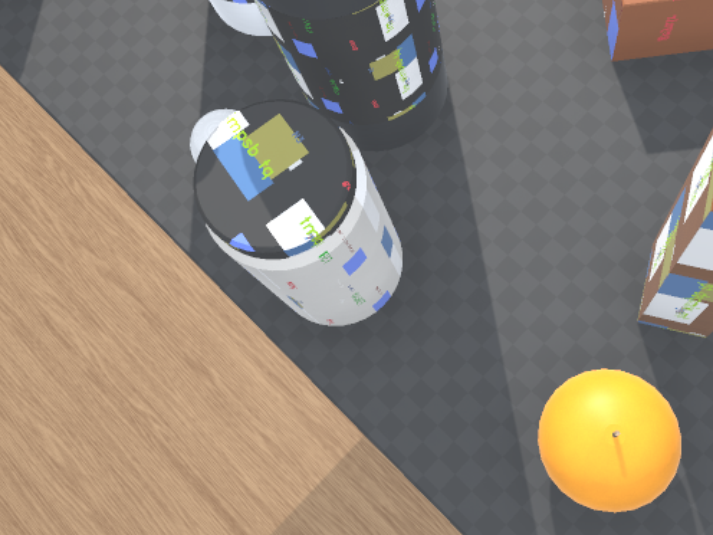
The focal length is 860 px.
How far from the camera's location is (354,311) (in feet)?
1.560

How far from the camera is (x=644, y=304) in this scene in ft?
1.491

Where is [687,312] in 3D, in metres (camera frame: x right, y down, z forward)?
(0.166, 0.023, 0.427)

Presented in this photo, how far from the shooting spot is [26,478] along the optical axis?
1.485 meters

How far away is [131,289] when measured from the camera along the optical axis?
5.054ft

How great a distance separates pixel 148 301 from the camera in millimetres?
1529

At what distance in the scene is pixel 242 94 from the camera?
558 millimetres

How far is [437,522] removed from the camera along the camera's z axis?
134.7 cm

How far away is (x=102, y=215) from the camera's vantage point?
5.214ft

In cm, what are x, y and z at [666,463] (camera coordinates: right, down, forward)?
(14.6, 9.2, 40.5)

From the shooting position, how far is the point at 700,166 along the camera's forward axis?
1.126ft

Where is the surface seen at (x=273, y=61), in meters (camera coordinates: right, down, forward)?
(-0.054, -0.135, 0.560)
